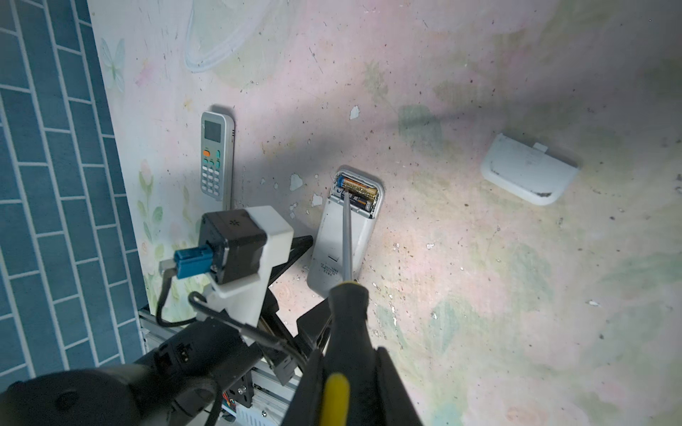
1. please estimate depth for point (561, 26)
(in cm) Digits only.
16
2. How much is the distance from point (561, 26) to point (486, 93)? (in cm) Digits only.
5
3. I'd like to know which is nearer the camera: point (328, 33) or point (486, 93).
point (486, 93)
4. Can you tell how far point (564, 35) is from the camera? (in cm) Digits only.
15
5. What is the distance between the camera and point (356, 242)? (in cm) Digits only.
24
6. What is the direct line distance between point (356, 242) and point (359, 254)? (in cm) Digits only.
1
7. Point (150, 342) farther than point (359, 254) by? (in cm) Digits only.
34
